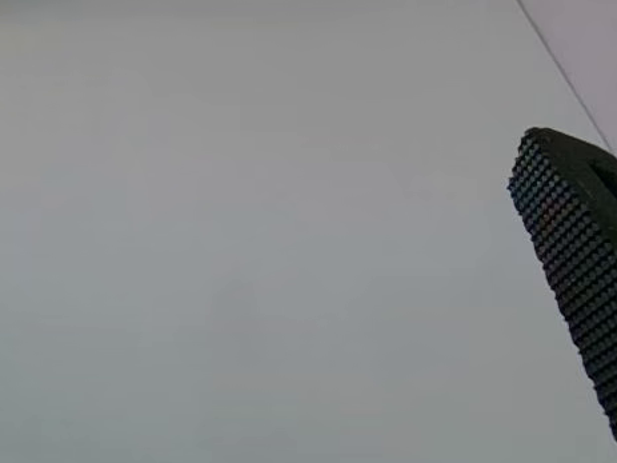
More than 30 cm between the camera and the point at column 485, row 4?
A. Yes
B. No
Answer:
A.
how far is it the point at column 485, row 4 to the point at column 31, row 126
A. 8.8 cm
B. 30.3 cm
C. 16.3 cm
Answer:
B.
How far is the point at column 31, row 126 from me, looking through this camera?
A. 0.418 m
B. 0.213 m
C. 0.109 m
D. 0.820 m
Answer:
A.
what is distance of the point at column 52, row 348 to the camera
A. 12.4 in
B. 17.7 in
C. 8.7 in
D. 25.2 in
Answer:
A.
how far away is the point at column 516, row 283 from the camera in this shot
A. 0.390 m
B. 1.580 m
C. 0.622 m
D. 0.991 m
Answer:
A.
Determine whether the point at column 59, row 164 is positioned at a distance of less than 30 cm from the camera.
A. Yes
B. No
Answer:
B.
